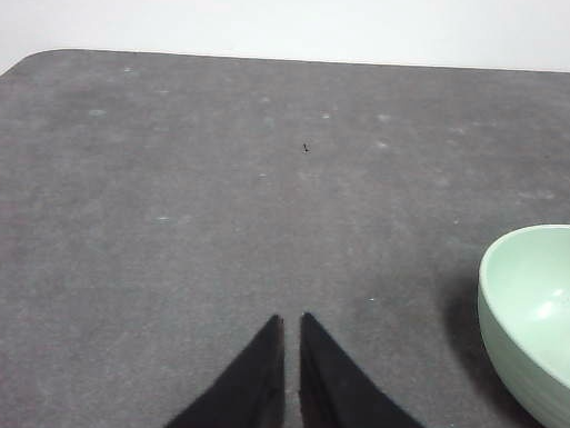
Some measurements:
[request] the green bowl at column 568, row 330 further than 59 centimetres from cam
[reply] no
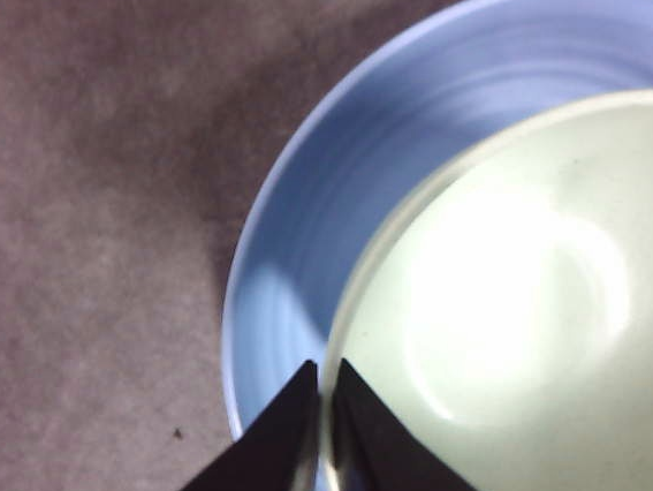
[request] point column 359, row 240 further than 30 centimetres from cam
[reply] no
